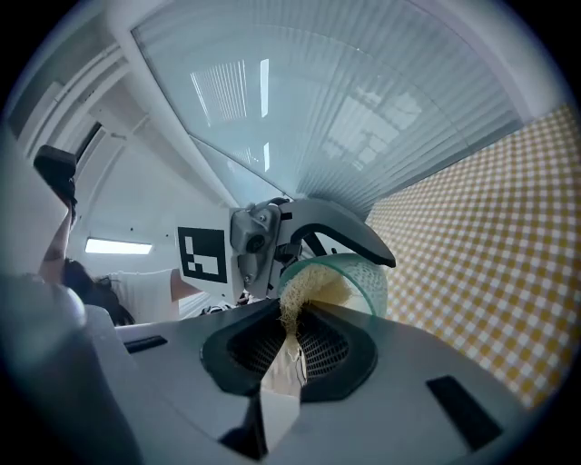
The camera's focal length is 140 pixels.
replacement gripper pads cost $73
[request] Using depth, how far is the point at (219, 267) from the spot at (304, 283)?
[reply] 8 cm
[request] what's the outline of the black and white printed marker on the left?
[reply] roughly square
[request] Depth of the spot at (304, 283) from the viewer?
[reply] 10 cm
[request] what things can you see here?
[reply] a robot gripper, a greenish cup, a checked cloth, a printed marker, a bright light and part of a person
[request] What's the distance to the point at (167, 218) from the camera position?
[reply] 176 cm
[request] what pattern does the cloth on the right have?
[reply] it has a yellow and white checked pattern.
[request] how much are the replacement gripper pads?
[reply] the replacement gripper pads cost $73.
